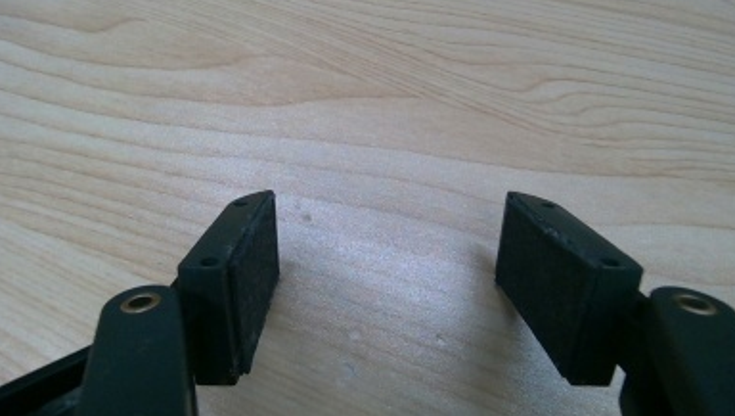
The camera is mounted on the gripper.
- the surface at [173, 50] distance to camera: 0.148 metres
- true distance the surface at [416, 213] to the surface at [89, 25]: 0.143 metres
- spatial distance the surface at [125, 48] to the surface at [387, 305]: 0.131 metres
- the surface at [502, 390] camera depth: 0.097 metres
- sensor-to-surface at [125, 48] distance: 0.148 metres
